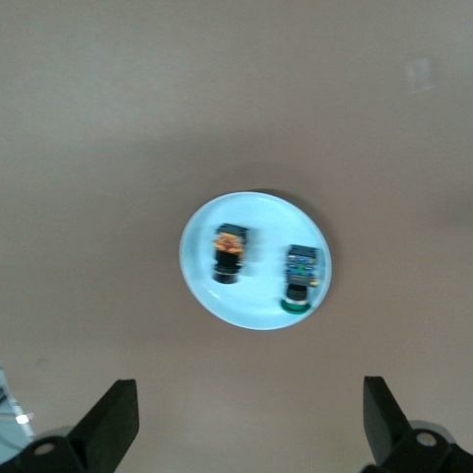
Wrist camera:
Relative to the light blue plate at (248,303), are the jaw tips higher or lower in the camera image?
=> lower
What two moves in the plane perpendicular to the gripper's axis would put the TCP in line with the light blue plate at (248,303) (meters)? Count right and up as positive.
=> -0.027, -0.048
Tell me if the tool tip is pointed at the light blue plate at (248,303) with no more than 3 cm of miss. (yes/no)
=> no
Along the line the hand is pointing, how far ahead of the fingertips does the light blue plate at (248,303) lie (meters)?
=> 0.332
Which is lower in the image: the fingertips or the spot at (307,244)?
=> the fingertips
